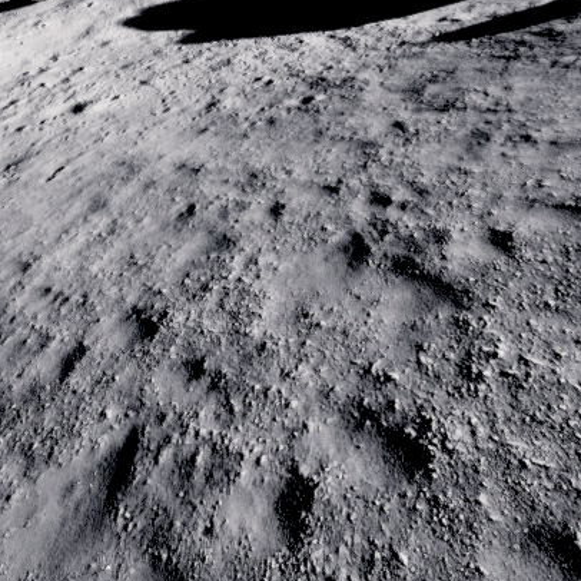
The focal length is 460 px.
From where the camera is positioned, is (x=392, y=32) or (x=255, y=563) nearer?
(x=255, y=563)

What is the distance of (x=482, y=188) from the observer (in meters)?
6.96

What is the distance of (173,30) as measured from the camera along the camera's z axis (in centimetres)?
2739

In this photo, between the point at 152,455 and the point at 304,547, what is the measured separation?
1982 millimetres

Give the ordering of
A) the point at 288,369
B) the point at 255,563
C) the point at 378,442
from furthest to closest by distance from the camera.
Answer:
the point at 288,369 → the point at 378,442 → the point at 255,563

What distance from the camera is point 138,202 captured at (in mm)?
10530

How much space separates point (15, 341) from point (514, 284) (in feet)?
23.0

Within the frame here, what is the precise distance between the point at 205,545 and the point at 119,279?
525 centimetres

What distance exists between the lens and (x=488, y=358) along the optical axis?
4171 millimetres

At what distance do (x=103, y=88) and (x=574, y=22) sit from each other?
17.2 meters

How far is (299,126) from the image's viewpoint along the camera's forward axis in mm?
12370

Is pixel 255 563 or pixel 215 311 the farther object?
pixel 215 311

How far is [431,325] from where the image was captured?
482cm

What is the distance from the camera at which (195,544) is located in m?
3.67

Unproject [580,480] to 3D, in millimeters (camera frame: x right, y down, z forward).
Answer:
(2099, 1369, 2956)

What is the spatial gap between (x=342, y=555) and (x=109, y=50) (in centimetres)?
2726

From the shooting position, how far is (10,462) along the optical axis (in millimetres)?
5201

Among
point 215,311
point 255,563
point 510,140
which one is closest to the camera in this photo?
point 255,563

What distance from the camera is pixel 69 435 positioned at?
5.25m

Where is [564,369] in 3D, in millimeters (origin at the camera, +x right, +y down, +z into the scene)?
(2448, 707, 3776)

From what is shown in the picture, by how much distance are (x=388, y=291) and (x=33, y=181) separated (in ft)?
37.3

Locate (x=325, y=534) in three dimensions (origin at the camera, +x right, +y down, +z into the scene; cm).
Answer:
(27, 190, 334)

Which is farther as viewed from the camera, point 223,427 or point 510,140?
point 510,140
